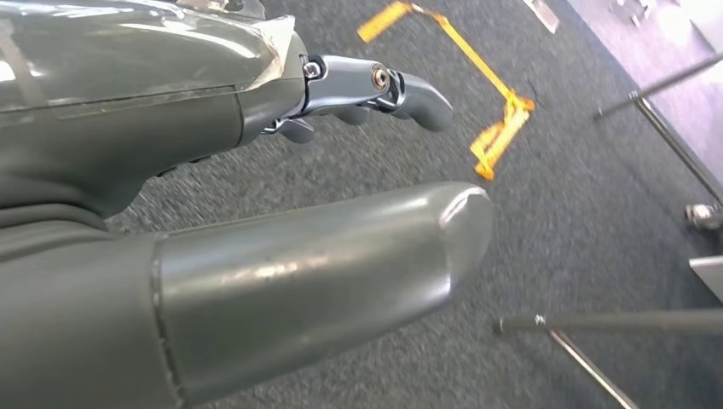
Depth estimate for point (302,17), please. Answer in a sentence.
The distance between the lens and point (302,17) is 852mm.

